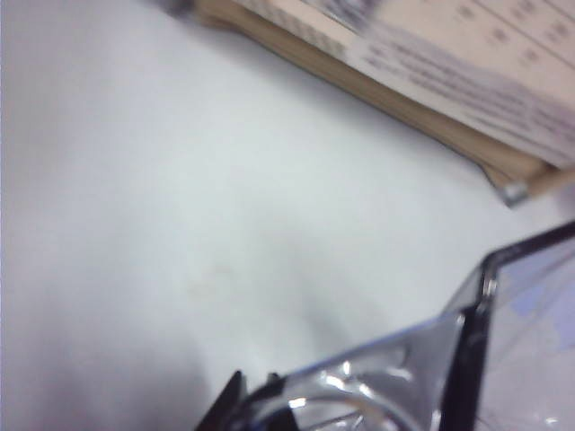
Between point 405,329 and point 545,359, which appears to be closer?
point 405,329

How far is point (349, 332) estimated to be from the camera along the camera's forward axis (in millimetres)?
153

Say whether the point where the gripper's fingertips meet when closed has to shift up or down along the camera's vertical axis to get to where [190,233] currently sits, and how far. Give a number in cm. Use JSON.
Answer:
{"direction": "up", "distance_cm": 3.2}

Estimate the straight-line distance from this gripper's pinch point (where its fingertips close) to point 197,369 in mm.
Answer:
41

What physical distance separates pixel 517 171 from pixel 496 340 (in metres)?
0.081

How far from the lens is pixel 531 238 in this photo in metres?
0.208

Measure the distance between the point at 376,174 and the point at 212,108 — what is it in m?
0.078

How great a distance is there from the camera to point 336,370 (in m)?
0.153

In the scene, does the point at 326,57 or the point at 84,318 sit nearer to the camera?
the point at 84,318

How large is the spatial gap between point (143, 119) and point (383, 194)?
10.5 cm

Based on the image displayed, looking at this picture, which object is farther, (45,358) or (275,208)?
(275,208)

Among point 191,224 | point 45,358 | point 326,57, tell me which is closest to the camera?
point 45,358

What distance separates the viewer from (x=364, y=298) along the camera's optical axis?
16.1 centimetres

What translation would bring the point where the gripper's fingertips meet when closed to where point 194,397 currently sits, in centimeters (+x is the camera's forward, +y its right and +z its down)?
(3.1, -2.2, 1.7)

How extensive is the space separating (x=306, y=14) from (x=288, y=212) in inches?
2.89

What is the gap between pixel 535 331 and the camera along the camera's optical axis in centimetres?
19.0

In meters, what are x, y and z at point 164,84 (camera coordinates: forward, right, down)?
(0.160, -0.051, -0.052)

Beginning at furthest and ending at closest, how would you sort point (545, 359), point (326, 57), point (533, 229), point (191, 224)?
point (533, 229) → point (545, 359) → point (326, 57) → point (191, 224)

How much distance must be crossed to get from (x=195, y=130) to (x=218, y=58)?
3.9cm

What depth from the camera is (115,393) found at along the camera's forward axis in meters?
0.118

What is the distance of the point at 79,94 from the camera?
0.145 m

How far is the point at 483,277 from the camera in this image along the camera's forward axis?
189 mm

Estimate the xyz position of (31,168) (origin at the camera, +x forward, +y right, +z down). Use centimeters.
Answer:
(13.1, -8.4, -1.5)

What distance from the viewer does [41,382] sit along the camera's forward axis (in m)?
0.112

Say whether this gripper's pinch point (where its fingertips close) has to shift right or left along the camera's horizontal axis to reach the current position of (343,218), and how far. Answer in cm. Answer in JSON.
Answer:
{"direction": "right", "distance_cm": 3.0}

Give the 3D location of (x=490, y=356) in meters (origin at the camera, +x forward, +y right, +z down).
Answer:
(0.180, 0.085, 0.062)

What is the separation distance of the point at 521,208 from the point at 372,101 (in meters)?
0.101
